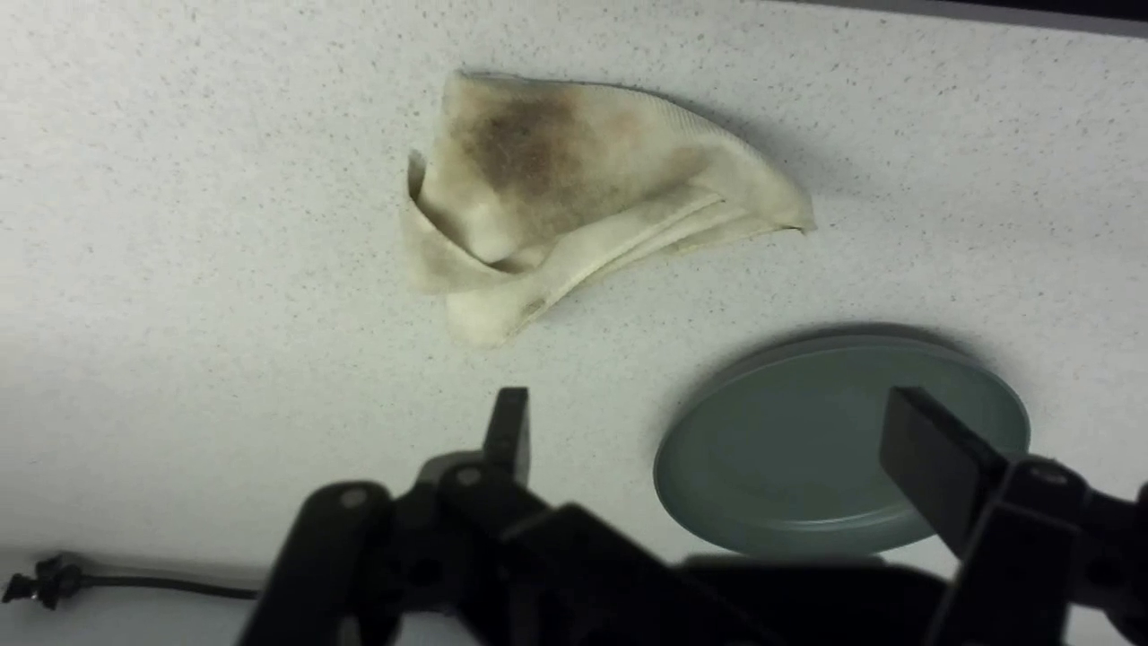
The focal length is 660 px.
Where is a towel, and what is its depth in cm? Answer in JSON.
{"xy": [574, 170], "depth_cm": 32.9}
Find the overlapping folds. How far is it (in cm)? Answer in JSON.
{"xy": [619, 235], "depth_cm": 36.2}
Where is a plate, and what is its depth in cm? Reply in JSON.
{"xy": [789, 449], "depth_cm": 49.0}
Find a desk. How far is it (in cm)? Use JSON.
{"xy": [225, 359], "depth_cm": 47.3}
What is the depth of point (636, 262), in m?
0.40
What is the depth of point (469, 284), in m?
0.36
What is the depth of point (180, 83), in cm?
33.2
